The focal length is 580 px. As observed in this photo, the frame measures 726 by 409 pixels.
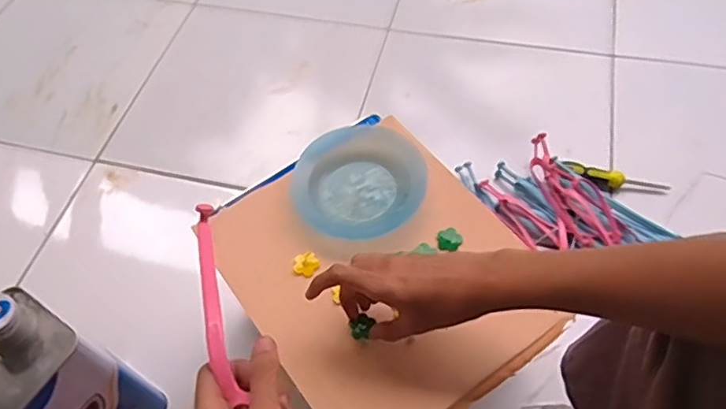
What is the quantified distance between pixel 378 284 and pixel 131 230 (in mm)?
569

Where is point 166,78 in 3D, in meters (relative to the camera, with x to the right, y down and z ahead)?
(-0.341, -0.219, 0.990)

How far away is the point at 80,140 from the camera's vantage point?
932 millimetres

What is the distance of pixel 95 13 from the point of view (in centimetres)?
110.8

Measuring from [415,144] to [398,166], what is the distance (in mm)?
34

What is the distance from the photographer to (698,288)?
334 mm

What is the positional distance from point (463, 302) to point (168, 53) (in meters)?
0.789

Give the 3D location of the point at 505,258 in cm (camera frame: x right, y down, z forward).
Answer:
(9.9, 3.7, 40.4)

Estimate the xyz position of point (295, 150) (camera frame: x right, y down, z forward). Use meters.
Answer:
(-0.103, -0.083, 0.876)

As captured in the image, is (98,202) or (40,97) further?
(40,97)

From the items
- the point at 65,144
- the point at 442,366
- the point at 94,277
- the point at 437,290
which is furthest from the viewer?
the point at 65,144

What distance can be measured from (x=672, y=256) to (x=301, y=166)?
1.098ft

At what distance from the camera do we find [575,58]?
0.993 meters

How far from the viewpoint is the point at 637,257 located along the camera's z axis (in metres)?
0.355

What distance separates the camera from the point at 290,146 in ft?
2.872

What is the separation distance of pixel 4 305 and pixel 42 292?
1.102 ft

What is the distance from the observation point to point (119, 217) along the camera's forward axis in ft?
2.859

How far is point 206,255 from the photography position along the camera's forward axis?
39.8 cm

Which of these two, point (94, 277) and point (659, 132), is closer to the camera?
point (94, 277)

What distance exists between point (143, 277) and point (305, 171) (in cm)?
40.9

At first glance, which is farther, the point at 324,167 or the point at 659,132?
the point at 659,132

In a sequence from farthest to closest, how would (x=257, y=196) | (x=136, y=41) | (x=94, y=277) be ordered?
(x=136, y=41) → (x=94, y=277) → (x=257, y=196)

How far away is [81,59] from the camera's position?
1.045 meters
